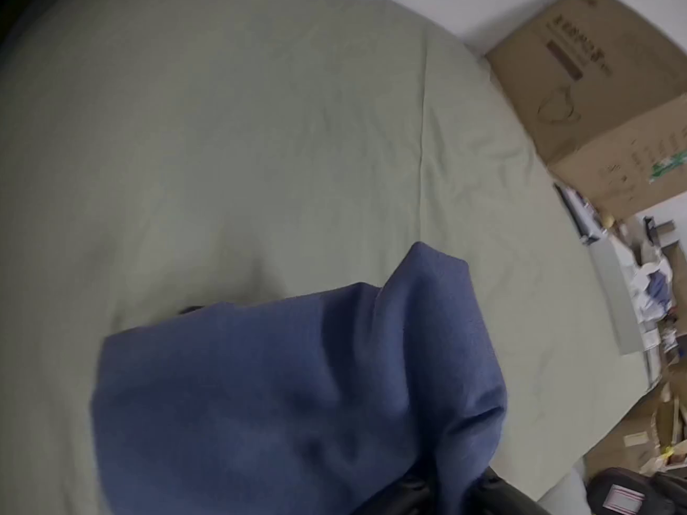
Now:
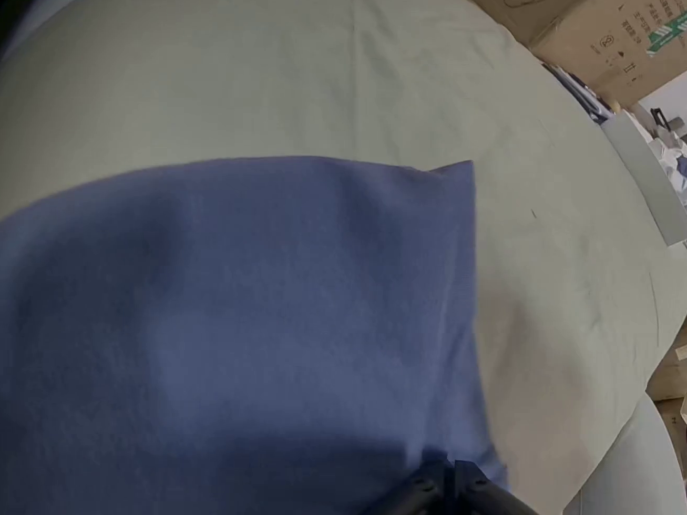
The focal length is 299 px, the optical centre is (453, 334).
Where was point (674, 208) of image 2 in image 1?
[632, 325]
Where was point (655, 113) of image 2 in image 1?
[647, 222]
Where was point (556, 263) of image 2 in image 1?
[521, 376]
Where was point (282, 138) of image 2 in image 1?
[376, 277]
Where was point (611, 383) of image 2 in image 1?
[543, 459]
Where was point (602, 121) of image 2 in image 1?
[591, 242]
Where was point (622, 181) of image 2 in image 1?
[592, 301]
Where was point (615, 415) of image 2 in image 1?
[543, 481]
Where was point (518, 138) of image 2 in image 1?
[516, 276]
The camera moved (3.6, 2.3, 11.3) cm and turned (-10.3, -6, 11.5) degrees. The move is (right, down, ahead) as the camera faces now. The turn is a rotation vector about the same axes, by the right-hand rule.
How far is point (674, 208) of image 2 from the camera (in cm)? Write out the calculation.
In image 1: (632, 325)
Lens distortion: too large to triangulate
Depth: about 41.5 cm
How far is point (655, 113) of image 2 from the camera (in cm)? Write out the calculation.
In image 1: (647, 222)
Lens distortion: too large to triangulate
Depth: about 91.6 cm
